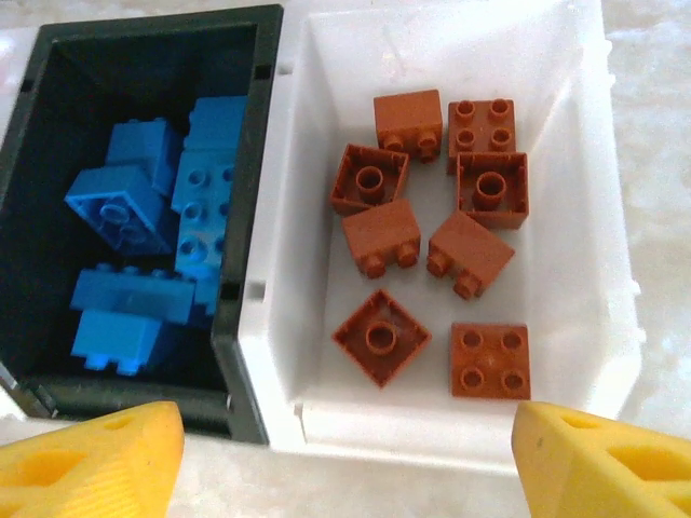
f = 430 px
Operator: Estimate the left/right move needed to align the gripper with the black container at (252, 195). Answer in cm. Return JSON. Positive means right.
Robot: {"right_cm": -3.4}
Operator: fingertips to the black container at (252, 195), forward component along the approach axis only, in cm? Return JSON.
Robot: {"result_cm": 8.0}
